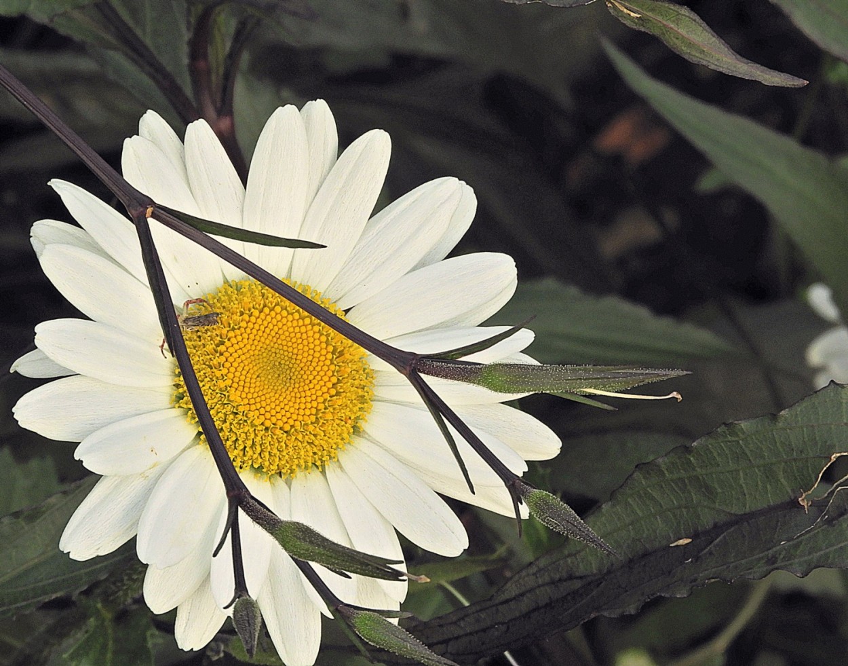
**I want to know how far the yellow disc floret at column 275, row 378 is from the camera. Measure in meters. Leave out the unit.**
0.158

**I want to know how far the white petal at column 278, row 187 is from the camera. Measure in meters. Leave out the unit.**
0.150

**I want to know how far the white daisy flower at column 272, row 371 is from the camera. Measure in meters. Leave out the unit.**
0.158

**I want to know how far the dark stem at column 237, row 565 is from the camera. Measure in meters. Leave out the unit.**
0.128

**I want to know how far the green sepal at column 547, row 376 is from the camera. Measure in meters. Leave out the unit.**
0.127

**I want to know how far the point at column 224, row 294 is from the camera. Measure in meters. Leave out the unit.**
0.157

